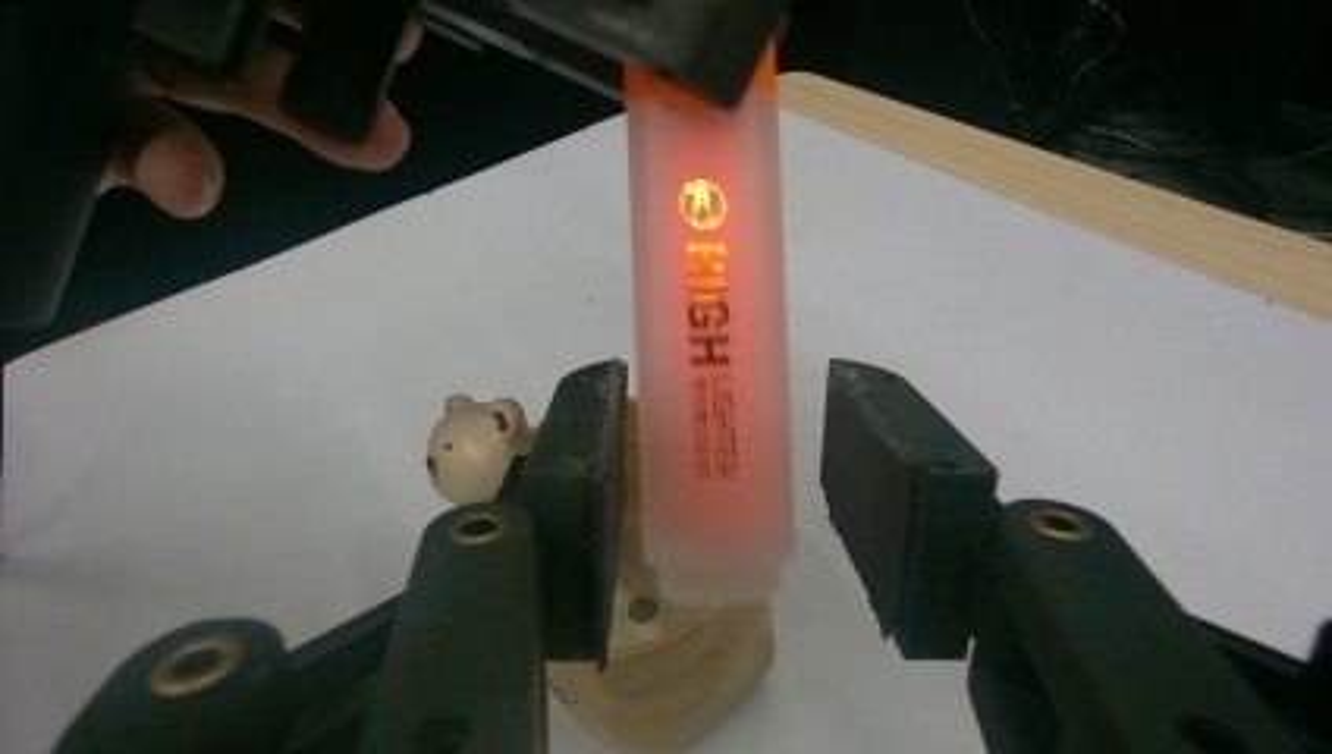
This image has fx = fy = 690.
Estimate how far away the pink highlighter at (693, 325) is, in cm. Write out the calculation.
Real size ≈ 2.3 cm
Edge pixels: (635, 328), (782, 322)
Size in the image = √((782 - 635)² + (328 - 322)²) = 147 px
Distance = focal length × real size / size in the image = 690 × 2.3 / 147 = 10.8 cm
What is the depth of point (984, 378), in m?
0.28
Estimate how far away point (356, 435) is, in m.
0.31
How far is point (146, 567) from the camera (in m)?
0.27
